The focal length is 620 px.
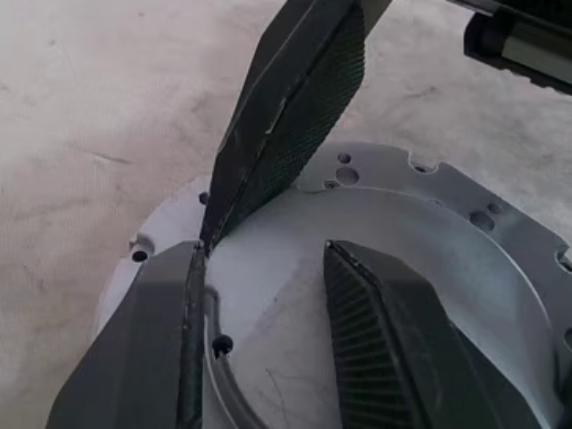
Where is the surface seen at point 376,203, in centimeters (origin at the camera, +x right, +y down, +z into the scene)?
(1.7, -0.2, 12.5)

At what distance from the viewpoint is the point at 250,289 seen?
0.108 meters

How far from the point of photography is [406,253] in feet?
0.386

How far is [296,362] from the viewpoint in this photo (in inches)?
3.98

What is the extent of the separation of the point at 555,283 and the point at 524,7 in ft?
0.176

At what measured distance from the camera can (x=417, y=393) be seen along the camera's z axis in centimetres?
6.6

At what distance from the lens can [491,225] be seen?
13.0 cm

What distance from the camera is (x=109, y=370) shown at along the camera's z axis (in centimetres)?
6.5

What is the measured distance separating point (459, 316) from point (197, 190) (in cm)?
5.4

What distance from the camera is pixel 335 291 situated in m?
0.100

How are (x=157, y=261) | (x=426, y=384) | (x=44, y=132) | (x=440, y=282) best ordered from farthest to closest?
1. (x=44, y=132)
2. (x=440, y=282)
3. (x=157, y=261)
4. (x=426, y=384)

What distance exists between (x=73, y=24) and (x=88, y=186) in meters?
0.068

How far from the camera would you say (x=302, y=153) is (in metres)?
0.123

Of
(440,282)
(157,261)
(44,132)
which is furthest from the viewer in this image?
(44,132)

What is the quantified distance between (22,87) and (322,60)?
9.9 cm

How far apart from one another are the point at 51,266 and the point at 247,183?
0.179ft

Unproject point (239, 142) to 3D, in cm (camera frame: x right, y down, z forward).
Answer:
(-0.8, -1.3, 11.2)

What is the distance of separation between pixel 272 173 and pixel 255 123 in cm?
1.1

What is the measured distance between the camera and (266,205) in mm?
121

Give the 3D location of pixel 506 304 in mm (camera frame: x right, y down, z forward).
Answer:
(38, 16, 114)

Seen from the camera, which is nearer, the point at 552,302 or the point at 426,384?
the point at 426,384

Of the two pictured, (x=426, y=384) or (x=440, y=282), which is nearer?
(x=426, y=384)
